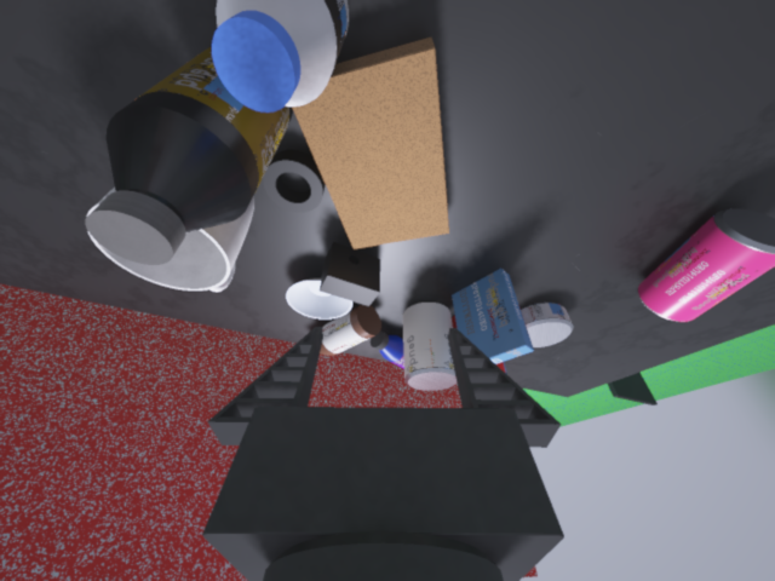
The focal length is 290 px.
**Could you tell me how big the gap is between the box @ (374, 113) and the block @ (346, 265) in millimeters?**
Approximately 23 millimeters

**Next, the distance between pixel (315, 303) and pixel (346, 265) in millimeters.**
Approximately 115 millimeters

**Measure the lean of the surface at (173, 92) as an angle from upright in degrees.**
Approximately 0°

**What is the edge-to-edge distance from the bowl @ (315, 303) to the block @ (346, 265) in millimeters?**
Approximately 12 millimeters

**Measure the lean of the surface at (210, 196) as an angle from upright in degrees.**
Approximately 31°

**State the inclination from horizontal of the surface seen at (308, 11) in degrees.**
Approximately 62°

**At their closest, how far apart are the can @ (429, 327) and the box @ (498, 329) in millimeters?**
Approximately 20 millimeters

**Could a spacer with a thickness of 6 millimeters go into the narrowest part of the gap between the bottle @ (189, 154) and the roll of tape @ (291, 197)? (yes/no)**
Yes

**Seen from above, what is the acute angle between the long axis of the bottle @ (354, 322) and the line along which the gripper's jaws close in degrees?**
Approximately 44°

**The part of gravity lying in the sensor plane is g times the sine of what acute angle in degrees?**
Approximately 52°

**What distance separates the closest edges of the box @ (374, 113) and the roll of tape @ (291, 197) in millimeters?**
Approximately 6 millimeters

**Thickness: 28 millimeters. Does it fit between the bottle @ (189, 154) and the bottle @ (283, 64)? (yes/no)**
No

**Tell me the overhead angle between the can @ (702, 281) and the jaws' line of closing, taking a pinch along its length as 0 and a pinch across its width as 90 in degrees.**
Approximately 90°

